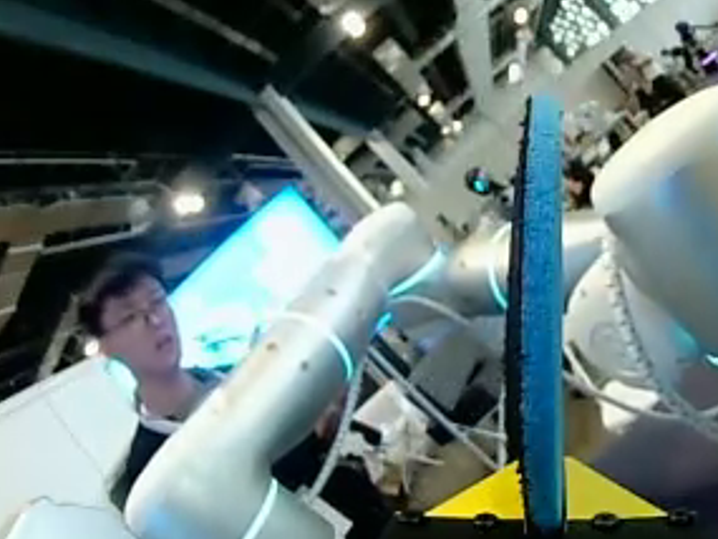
(1) Identify whichever of the spot at (278, 217) and the spot at (409, 424) lies farther from the camera. Answer in JSON.
Solution: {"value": "spot at (409, 424)"}
(2) depth from camera for the spot at (230, 102)
I need it in metres. Answer in JSON.
Solution: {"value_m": 7.05}
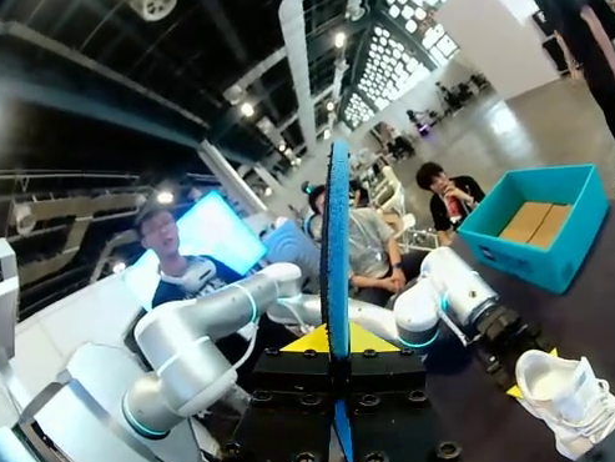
(3) Identify whichever of the spot at (489, 425) and the spot at (223, 236) lies farther from the camera. Answer in JSON.
Solution: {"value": "spot at (223, 236)"}
(4) depth from camera for the spot at (468, 222)
I need it in metres. Answer in JSON.
Solution: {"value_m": 0.70}
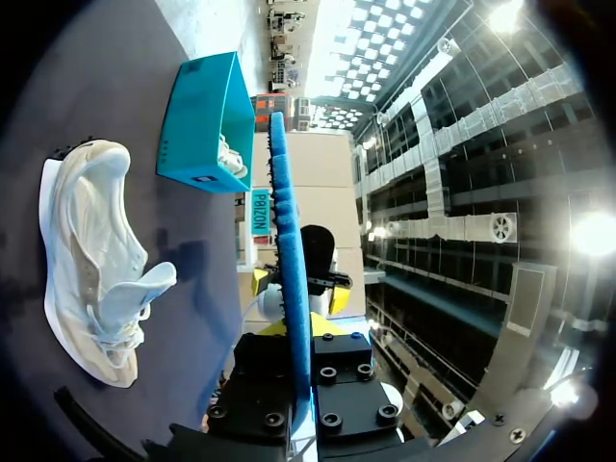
(5) Identify whichever of the spot at (385, 269) and the spot at (359, 300) lies farther from the camera. Answer in JSON.
Solution: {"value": "spot at (385, 269)"}
(6) depth from camera for the spot at (327, 200)
I need it in metres. Answer in JSON.
Solution: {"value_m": 2.46}
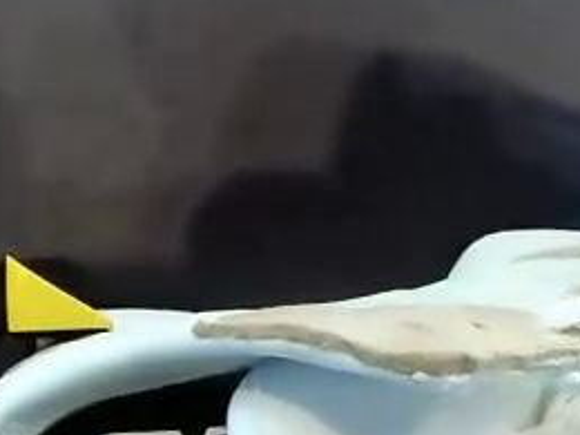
(7) Identify whichever of the spot at (442, 97) and the spot at (103, 424) lies farther from the camera. Answer in JSON.
Solution: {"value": "spot at (442, 97)"}
(8) depth from camera for the spot at (413, 50)
I need it in metres. Answer in JSON.
Solution: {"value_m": 0.18}
